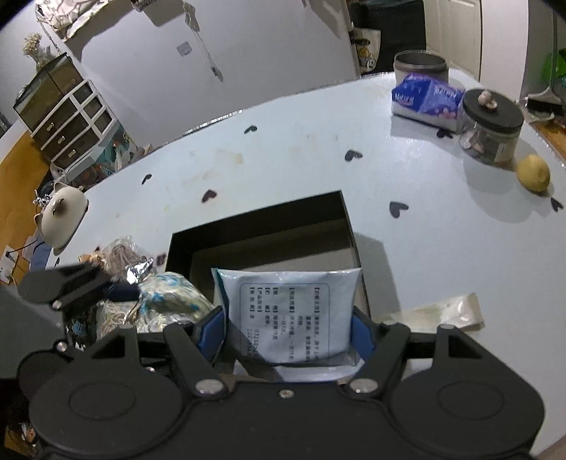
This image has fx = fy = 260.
is the white labelled packet at (283, 317) over 10 centimetres wide
(Y/N) N.
Quick one: depth of the blue tissue pack at (421, 98)? Roughly 32.6 centimetres.
